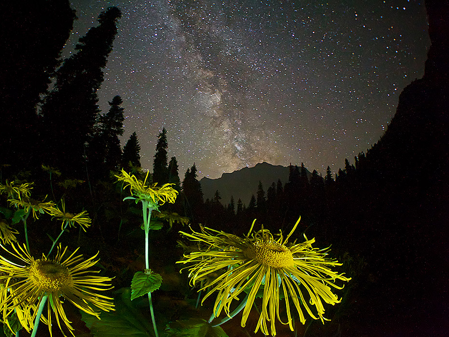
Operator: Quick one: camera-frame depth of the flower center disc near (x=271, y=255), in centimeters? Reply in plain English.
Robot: The depth of the flower center disc near (x=271, y=255) is 14.4 centimeters.
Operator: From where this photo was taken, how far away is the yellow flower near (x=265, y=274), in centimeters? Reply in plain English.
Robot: The estimated depth of the yellow flower near (x=265, y=274) from the camera is 13.7 centimeters.
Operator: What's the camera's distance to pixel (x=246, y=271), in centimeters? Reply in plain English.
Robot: The z-distance from the camera to pixel (x=246, y=271) is 13.9 centimeters.
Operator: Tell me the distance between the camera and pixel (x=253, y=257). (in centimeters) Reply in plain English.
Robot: Pixel (x=253, y=257) lies at roughly 14.4 centimeters from the camera.
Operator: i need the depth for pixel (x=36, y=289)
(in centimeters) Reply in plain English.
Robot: Relative to the camera, pixel (x=36, y=289) sits at a depth of 12.9 centimeters.
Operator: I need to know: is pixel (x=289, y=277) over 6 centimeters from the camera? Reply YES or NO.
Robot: YES
